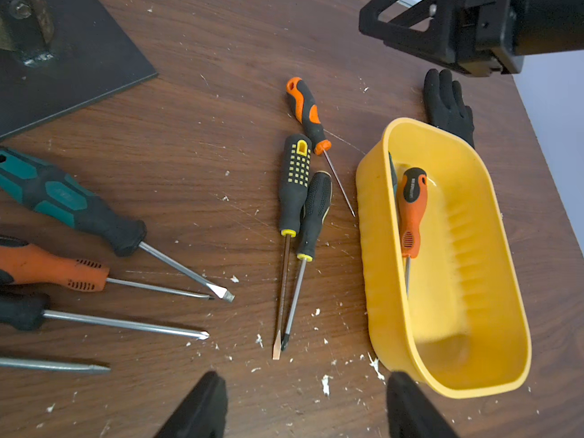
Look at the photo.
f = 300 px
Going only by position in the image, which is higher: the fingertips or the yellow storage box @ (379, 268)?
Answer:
The yellow storage box @ (379, 268).
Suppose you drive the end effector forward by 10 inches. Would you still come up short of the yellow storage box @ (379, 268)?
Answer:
Nope.
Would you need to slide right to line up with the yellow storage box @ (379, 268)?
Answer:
Yep.
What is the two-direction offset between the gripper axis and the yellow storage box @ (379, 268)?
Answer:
Right by 2.7 inches; down by 3.5 inches.
